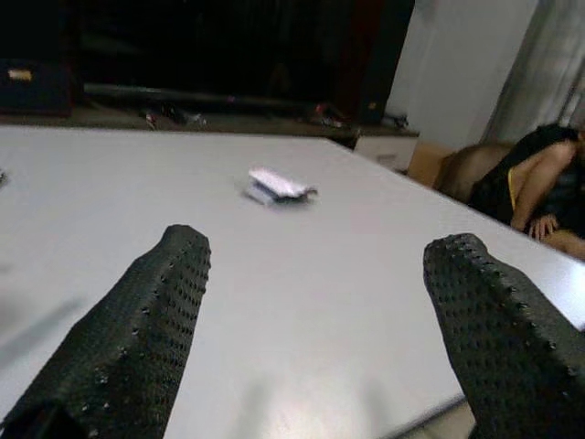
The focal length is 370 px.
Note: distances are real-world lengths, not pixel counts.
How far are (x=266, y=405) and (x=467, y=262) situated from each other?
0.174 m

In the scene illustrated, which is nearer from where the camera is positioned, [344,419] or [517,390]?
[517,390]

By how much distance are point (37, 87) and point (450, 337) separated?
1.195 metres

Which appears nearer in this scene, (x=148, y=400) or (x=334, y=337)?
(x=148, y=400)

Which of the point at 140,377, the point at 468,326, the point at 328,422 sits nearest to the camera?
the point at 140,377

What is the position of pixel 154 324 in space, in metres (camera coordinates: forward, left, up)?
(0.065, 0.024, -0.019)

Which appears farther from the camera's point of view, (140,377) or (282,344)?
(282,344)

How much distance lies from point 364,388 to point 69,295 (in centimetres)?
22.0

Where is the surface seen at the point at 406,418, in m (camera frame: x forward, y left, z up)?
(0.224, -0.070, -0.121)

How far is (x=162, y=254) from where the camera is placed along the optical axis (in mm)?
82

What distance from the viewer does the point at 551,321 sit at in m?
0.064

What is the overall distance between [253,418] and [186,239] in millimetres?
158

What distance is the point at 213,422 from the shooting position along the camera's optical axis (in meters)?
0.201

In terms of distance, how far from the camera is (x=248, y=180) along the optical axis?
55.9 centimetres

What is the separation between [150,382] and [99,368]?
0.48 inches

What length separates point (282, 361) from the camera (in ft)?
0.812

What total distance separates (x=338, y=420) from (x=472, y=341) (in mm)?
164

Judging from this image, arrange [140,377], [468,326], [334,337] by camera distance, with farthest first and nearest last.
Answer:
[334,337]
[468,326]
[140,377]

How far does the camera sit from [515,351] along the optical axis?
0.066m

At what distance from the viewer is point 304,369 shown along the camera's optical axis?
0.245 metres

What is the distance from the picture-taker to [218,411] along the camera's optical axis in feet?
0.681

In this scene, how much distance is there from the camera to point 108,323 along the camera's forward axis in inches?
2.44

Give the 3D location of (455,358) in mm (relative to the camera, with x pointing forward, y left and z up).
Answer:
(87, -39, -33)
